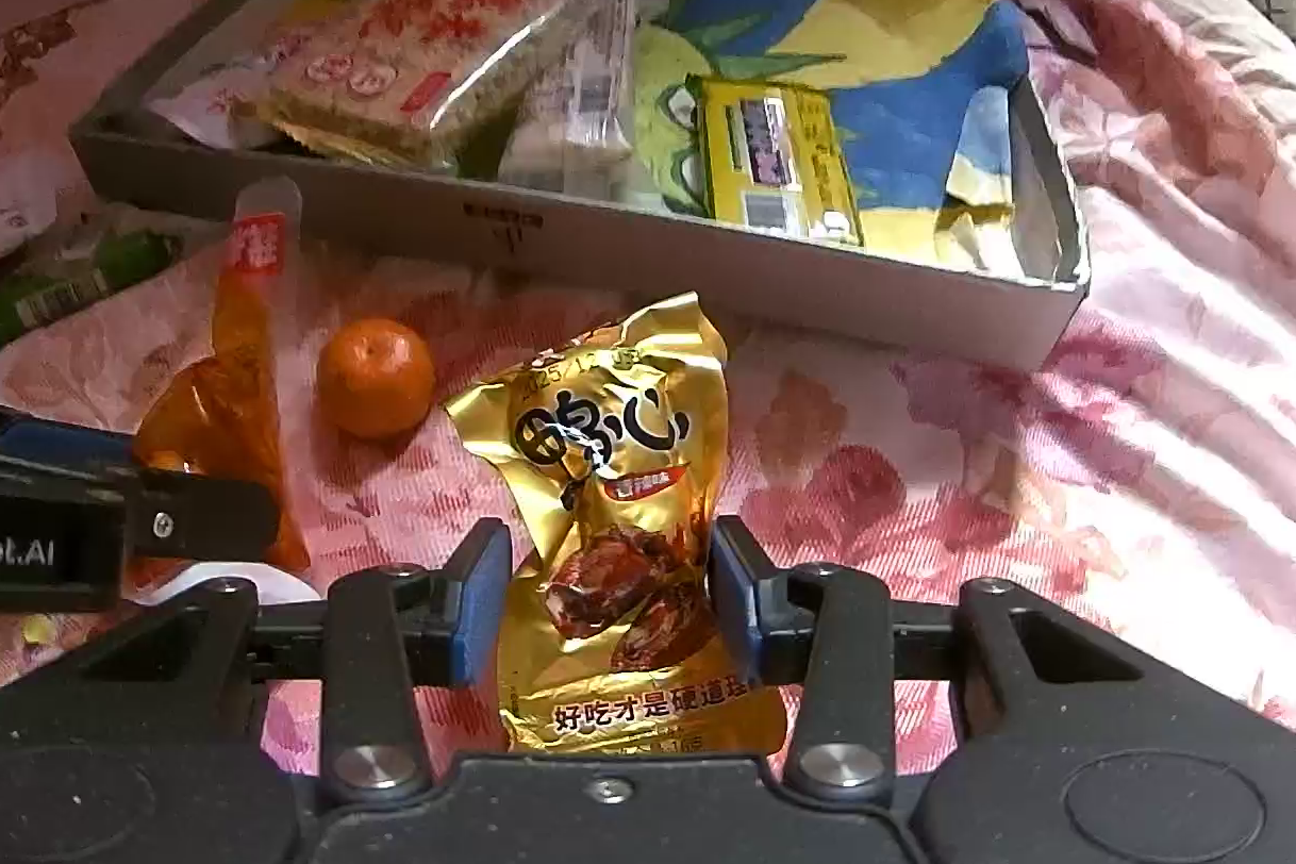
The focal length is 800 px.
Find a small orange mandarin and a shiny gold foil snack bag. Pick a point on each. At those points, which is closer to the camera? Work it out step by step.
Small orange mandarin: pixel (375, 376), depth: about 20.4 cm
Shiny gold foil snack bag: pixel (612, 464), depth: about 14.6 cm
Compare the depths: 14.6 < 20.4
Answer: shiny gold foil snack bag
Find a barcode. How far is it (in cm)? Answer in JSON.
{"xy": [771, 155], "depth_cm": 26.3}
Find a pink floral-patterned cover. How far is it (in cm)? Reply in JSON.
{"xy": [1218, 421], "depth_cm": 22.6}
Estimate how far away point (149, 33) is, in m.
0.34
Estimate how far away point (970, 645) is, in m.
0.08
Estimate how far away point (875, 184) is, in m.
0.27
